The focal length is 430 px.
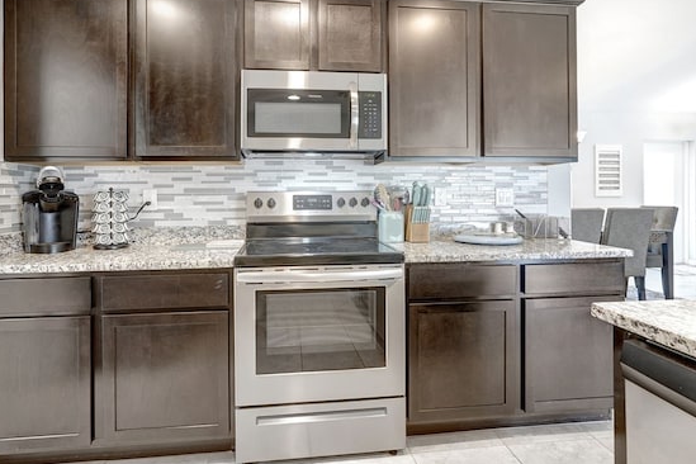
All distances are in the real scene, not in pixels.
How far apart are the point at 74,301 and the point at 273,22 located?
155cm

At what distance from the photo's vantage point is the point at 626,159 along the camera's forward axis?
23.0 feet

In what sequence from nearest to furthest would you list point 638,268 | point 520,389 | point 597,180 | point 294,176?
point 520,389 < point 294,176 < point 638,268 < point 597,180

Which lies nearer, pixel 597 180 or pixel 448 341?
pixel 448 341

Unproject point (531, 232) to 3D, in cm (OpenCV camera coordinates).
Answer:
(107, 0, 259)

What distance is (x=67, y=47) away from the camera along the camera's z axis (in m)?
1.99

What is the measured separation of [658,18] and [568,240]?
3.11m

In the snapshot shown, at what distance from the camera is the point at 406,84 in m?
2.24

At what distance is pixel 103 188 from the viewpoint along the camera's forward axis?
7.57 feet

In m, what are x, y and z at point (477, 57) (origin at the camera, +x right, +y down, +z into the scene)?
(0.67, -0.91, 2.30)

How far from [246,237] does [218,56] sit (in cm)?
93

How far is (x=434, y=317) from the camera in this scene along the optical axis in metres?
1.98

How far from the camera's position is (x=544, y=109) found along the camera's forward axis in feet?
7.77

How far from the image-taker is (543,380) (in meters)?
2.09

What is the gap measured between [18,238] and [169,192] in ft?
2.40

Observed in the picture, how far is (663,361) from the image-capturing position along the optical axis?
0.87 m

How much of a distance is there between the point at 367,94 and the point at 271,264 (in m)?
0.99

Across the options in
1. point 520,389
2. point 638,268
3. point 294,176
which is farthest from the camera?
point 638,268

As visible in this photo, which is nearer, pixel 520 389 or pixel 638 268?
pixel 520 389

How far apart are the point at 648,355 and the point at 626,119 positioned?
752 centimetres

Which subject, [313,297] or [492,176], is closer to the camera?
[313,297]

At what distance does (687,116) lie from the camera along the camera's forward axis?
23.8 ft

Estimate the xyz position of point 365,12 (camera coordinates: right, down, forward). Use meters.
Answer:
(0.09, -1.11, 2.19)
